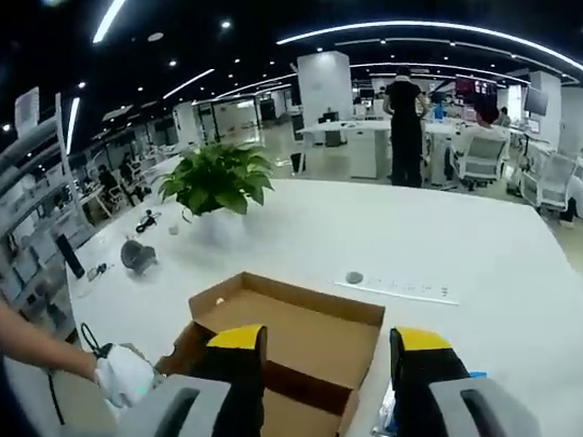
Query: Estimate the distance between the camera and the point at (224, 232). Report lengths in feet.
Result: 2.3 ft.
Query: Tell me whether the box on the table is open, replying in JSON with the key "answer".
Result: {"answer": "yes"}
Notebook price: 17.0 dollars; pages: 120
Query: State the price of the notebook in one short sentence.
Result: The notebook costs 17.0 dollars.
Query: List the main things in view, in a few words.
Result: Plant, cardboard box, white table, gloved hand, gripper fingers, office chairs, people
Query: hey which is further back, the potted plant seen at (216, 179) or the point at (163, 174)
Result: The point at (163, 174).
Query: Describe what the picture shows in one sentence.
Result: A gripper with yellow-tipped fingers reaches toward a cardboard box on a white table in a large office, with people and desks in the background.
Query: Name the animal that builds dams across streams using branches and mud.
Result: The beaver
